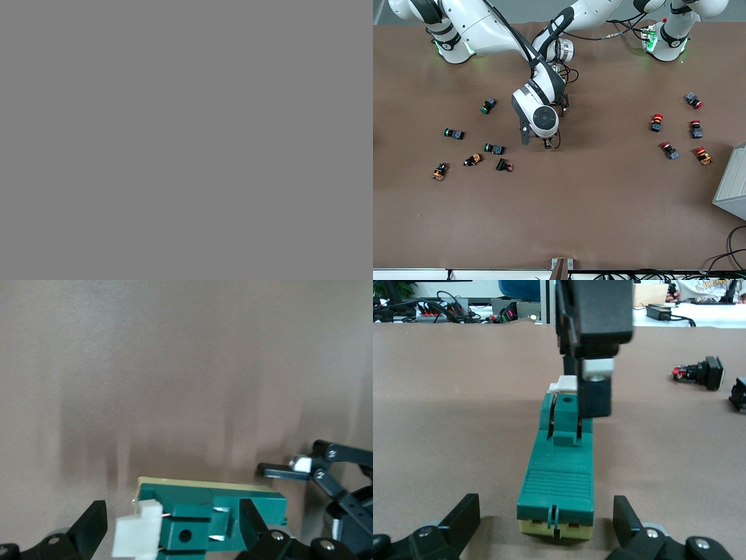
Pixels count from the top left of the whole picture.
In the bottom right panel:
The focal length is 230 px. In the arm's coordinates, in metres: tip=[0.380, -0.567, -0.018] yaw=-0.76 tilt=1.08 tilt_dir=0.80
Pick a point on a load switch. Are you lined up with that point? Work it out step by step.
Load switch: pixel (560, 473)
Spot straight below the gripper: (546, 508)
Offset right in the picture ≈ 0.010 m
Offset up in the picture ≈ -0.002 m
Picture right, in the arm's axes = (cos(yaw), sin(yaw)) = (cos(-0.76), sin(-0.76)) = (0.725, -0.689)
Picture up, in the arm's axes = (-sin(yaw), cos(yaw)) = (0.689, 0.725)
Move = offset right × picture right + offset up × picture up = 0.010 × (0.725, -0.689) + (-0.002) × (0.689, 0.725) = (0.006, -0.008) m
Goal = tip + move = (0.380, -0.567) + (0.006, -0.008) = (0.386, -0.575) m
Length of the move = √(0.006² + (-0.008)²) = 0.010 m
Lined up (within 0.02 m)? 0.010 < 0.02, so yes
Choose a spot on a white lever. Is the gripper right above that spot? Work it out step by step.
White lever: pixel (562, 384)
Spot straight below the gripper: (546, 508)
Offset right in the picture ≈ 0.013 m
Offset up in the picture ≈ 0.088 m
Picture right, in the arm's axes = (cos(yaw), sin(yaw)) = (cos(-0.76), sin(-0.76)) = (0.725, -0.689)
Picture up, in the arm's axes = (-sin(yaw), cos(yaw)) = (0.689, 0.725)
Move = offset right × picture right + offset up × picture up = 0.013 × (0.725, -0.689) + 0.088 × (0.689, 0.725) = (0.070, 0.055) m
Goal = tip + move = (0.380, -0.567) + (0.070, 0.055) = (0.450, -0.512) m
Length of the move = √(0.070² + 0.055²) = 0.089 m
Lined up (within 0.02 m)? 0.089 ≥ 0.02, so no
